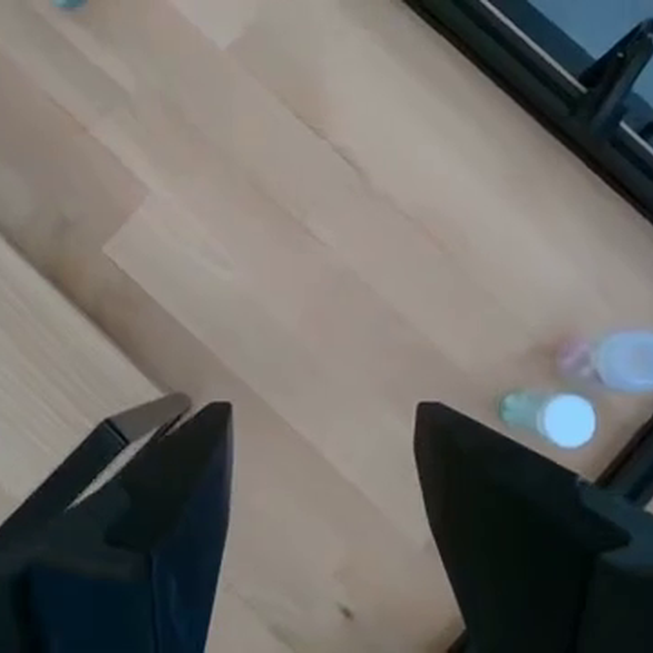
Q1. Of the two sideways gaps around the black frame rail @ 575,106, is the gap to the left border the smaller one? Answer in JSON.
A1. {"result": "no"}

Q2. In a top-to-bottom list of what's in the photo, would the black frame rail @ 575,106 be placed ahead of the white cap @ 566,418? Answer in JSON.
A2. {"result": "yes"}

